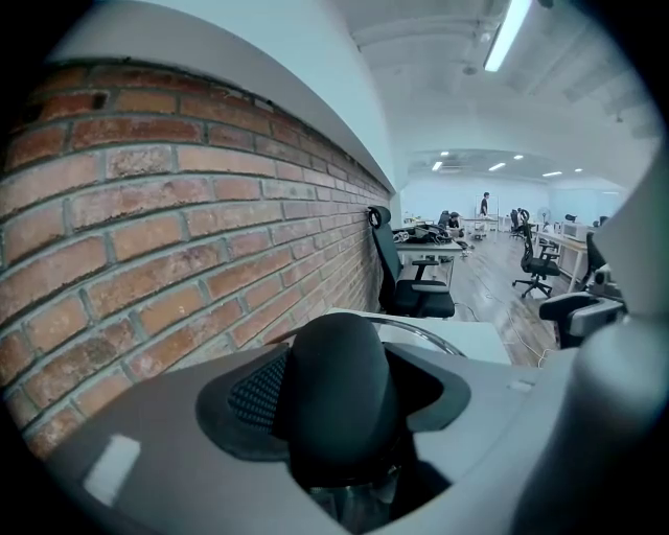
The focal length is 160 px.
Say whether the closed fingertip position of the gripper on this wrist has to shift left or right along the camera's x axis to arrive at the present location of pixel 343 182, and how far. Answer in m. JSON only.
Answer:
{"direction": "right", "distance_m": 0.045}

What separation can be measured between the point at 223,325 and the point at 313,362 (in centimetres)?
26.1

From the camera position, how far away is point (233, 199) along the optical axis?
270 millimetres

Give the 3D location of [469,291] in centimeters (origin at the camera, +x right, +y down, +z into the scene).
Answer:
(192.8, 33.6, 179.6)

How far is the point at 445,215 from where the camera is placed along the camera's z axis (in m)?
4.425

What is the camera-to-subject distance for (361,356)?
9.4cm

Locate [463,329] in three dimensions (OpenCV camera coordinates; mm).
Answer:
(417, 200, 398)

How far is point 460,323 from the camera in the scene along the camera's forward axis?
42.3 cm

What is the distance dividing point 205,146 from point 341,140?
530mm

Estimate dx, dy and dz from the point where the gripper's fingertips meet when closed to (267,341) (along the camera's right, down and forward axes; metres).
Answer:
(-0.171, 0.130, 0.242)

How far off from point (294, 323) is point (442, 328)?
1.538 feet

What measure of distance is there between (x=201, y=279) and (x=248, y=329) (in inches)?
5.85

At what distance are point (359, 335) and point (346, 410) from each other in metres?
0.049

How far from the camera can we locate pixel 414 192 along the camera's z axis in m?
4.986

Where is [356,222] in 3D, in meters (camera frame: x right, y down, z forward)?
(0.146, -0.276, 0.931)

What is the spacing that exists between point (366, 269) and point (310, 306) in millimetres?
705

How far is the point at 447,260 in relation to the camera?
284.5cm

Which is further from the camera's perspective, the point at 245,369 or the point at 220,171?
the point at 220,171

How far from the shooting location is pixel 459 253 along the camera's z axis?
120.8cm

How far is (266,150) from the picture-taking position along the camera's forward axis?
12.71 inches

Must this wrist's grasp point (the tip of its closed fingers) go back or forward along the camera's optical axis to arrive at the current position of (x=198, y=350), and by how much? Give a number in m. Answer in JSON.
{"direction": "forward", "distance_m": 0.096}

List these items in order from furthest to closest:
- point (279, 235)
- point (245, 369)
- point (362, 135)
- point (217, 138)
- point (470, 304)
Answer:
1. point (470, 304)
2. point (362, 135)
3. point (279, 235)
4. point (217, 138)
5. point (245, 369)

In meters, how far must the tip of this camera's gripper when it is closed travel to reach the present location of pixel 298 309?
0.377

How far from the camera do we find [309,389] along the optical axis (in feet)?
0.259

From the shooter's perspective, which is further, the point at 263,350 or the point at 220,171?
the point at 220,171

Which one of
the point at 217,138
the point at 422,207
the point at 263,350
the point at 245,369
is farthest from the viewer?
the point at 422,207

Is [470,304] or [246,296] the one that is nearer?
[246,296]
